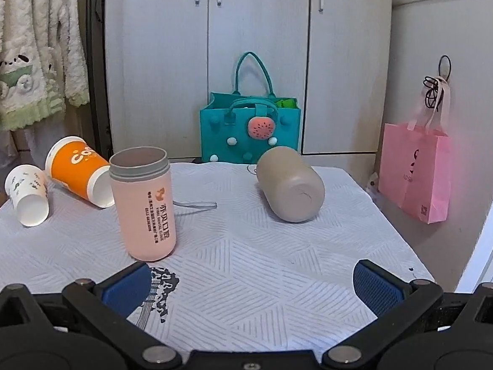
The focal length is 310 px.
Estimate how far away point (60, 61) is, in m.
0.826
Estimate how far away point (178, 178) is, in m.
0.527
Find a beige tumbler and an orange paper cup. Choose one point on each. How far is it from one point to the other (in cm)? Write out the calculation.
Beige tumbler: pixel (294, 191), depth ≈ 39.2 cm
Orange paper cup: pixel (71, 162), depth ≈ 41.8 cm
Difference across the image ≈ 33.0 cm
Depth difference = 41.8 − 39.2 = 2.6 cm
Total distance = √(difference across the image² + depth difference²) = √(33.0² + 2.6²) = 33.1 cm
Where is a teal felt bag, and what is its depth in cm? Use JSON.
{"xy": [238, 126], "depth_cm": 91.6}
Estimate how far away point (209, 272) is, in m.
0.322
